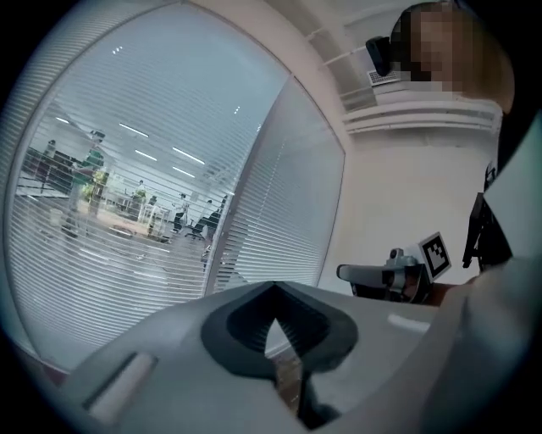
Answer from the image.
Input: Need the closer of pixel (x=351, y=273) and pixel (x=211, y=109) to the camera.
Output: pixel (x=351, y=273)
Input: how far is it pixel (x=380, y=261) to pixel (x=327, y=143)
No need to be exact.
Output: 1256 mm
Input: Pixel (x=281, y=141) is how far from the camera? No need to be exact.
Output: 691 mm
